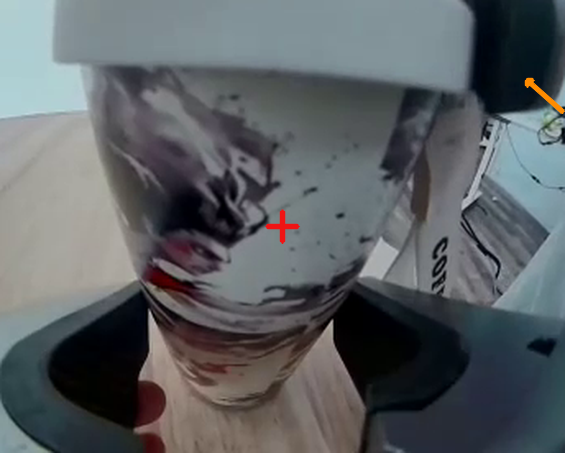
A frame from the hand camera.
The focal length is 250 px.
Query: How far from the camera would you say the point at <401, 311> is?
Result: 79 mm.
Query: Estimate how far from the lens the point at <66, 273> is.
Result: 162 mm.
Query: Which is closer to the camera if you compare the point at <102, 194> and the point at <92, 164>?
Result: The point at <102, 194>.
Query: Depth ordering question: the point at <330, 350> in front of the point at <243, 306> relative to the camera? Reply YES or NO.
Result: NO.
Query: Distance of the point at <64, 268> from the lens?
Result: 165 mm.
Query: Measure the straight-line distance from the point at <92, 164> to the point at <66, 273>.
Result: 214 mm.
